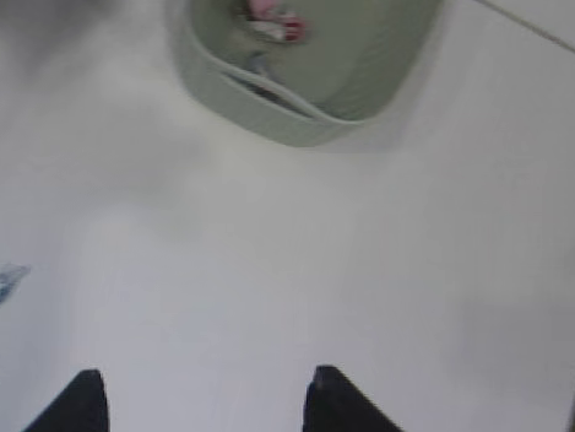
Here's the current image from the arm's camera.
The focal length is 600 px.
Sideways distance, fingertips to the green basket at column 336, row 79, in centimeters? Right 11.2 centimeters.
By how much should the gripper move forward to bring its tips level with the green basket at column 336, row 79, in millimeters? 388 millimeters.
